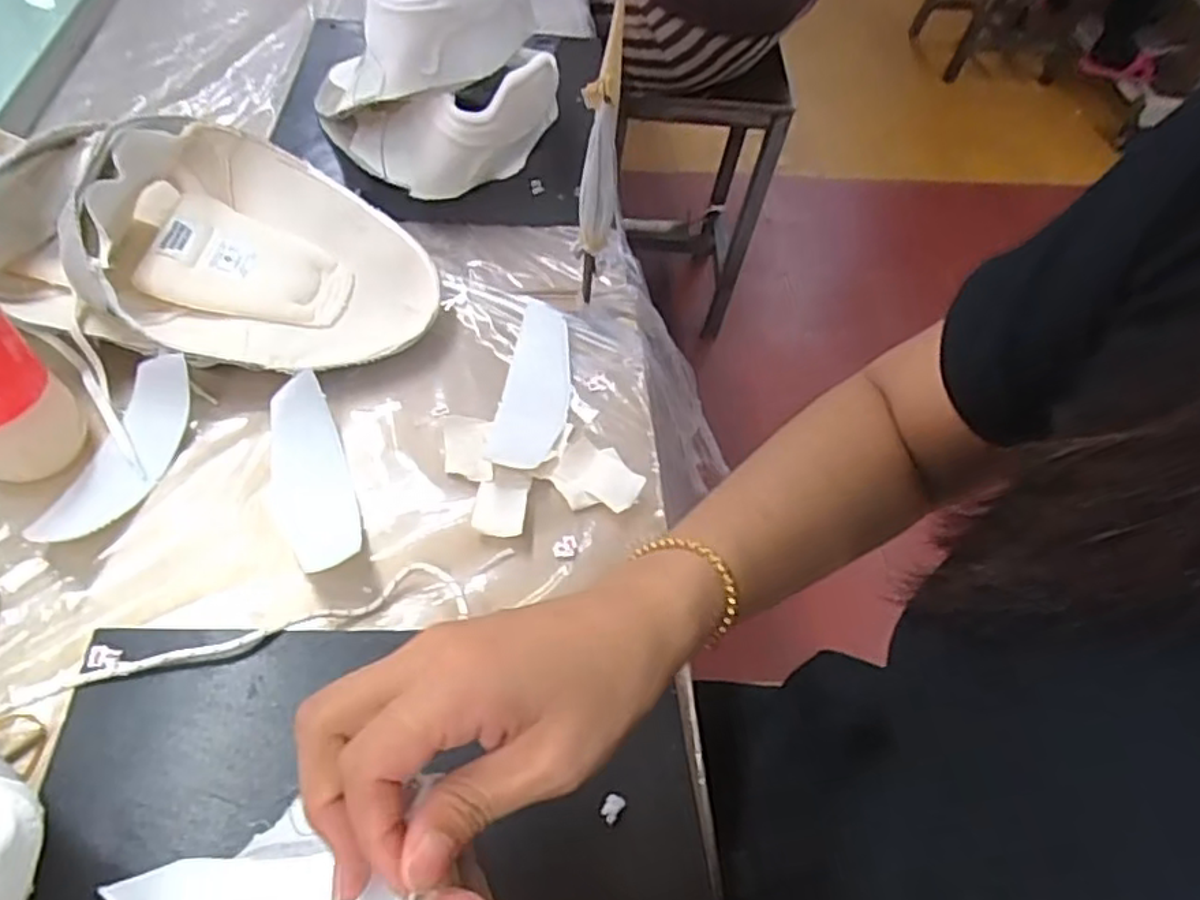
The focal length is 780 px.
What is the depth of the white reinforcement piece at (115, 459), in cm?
47.6
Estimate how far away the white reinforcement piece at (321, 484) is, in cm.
48.1
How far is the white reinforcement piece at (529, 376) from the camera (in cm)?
54.7
